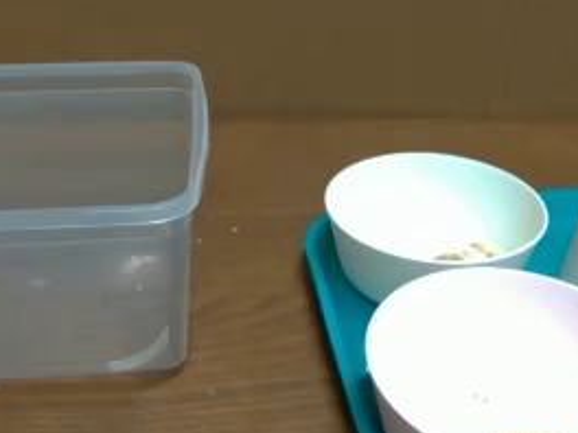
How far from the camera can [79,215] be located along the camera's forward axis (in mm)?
285

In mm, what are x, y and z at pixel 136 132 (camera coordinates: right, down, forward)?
(-94, -52, 437)

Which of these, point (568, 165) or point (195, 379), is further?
point (568, 165)

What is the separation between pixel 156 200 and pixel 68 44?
19.9 cm

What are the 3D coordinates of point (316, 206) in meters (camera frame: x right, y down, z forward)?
(0.018, -0.007, 0.490)

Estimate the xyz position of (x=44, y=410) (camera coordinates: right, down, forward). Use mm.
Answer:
(-112, 88, 322)

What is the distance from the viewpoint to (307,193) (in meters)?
0.508

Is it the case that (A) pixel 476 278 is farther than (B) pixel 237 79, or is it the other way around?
(B) pixel 237 79

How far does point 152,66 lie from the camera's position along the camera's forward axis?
0.423m

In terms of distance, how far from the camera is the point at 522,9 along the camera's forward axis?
58.2cm

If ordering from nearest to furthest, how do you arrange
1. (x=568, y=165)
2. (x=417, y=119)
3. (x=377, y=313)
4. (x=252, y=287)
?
1. (x=377, y=313)
2. (x=252, y=287)
3. (x=568, y=165)
4. (x=417, y=119)

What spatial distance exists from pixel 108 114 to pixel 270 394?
201mm

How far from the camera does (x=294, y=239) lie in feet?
1.494

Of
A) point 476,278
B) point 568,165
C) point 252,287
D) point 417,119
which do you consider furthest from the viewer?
point 417,119

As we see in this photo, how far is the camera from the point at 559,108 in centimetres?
62.6

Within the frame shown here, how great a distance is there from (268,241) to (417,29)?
9.74 inches

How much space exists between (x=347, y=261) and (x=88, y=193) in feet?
0.593

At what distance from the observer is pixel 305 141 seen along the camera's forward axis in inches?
22.88

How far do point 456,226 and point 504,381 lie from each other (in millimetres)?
135

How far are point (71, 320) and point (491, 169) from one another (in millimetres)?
267

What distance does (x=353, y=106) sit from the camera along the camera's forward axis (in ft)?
2.030

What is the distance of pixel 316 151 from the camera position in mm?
565

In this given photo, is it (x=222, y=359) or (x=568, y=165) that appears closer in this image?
(x=222, y=359)
